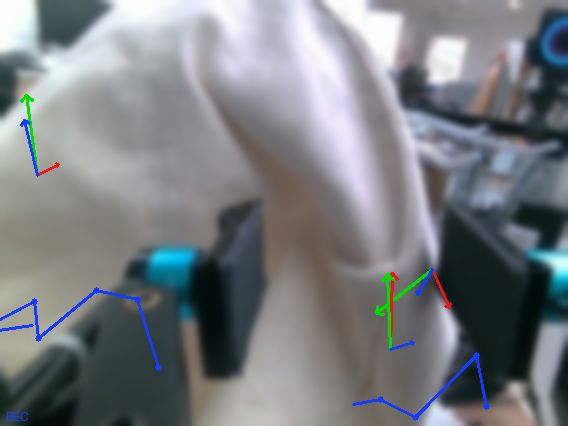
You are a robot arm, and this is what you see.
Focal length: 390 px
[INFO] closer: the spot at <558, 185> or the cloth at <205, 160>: the cloth at <205, 160>
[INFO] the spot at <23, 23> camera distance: 2.70 m
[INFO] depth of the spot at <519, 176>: 3.04 m
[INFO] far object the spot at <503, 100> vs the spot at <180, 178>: the spot at <503, 100>
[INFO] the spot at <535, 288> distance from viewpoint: 0.07 m
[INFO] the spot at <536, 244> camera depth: 2.69 m
